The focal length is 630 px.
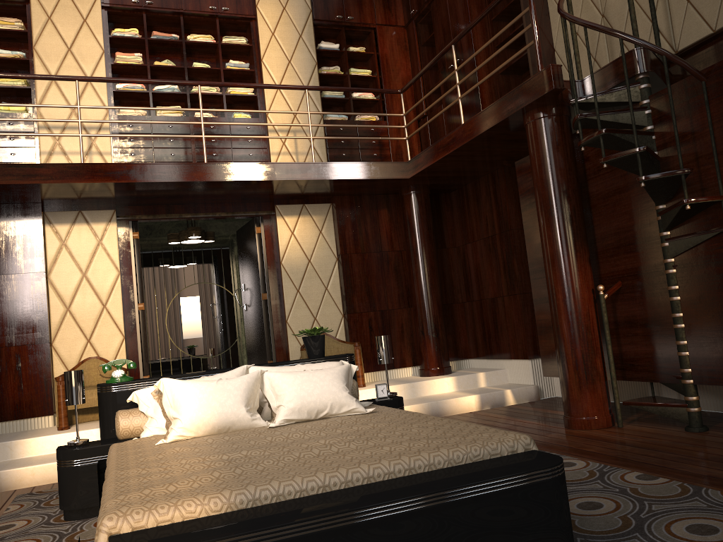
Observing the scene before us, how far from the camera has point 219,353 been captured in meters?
7.79

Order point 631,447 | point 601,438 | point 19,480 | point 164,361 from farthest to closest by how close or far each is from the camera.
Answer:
point 164,361, point 19,480, point 601,438, point 631,447

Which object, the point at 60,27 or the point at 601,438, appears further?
the point at 60,27

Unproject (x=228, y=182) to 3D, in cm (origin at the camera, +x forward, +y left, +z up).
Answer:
(545, 116, 77)

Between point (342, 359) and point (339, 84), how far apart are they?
4.12 meters

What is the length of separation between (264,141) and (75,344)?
2639 mm

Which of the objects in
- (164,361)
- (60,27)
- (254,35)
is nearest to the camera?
(60,27)

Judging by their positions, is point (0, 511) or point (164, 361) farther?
point (164, 361)

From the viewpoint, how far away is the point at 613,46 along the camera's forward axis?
4891 millimetres

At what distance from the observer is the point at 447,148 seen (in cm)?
530

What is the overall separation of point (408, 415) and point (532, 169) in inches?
87.5

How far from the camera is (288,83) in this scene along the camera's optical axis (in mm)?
6501

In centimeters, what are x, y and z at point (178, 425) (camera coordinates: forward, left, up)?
(293, 85, -72)

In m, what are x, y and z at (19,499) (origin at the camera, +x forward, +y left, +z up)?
(3.83, 2.09, -1.40)

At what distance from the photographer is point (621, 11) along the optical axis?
478 centimetres

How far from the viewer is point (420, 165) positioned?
19.0ft

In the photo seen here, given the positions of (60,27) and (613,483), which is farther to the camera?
(60,27)

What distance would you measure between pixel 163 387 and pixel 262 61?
4.33 m

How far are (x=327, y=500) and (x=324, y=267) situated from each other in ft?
15.1

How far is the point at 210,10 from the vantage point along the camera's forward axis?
6.37 metres

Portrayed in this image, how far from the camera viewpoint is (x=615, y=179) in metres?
4.21

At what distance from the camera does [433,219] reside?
6.80 meters

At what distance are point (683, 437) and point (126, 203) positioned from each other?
487cm
